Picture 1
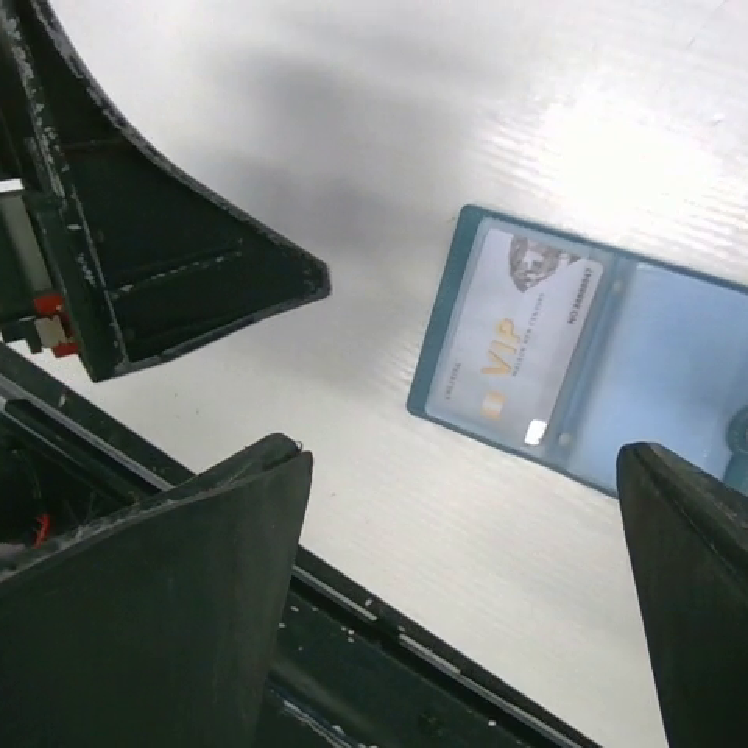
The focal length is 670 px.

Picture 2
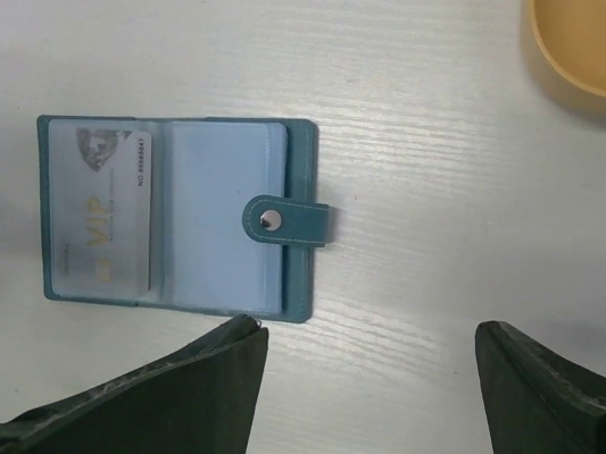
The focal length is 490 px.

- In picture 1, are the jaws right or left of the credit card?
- left
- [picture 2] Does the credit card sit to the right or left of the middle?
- left
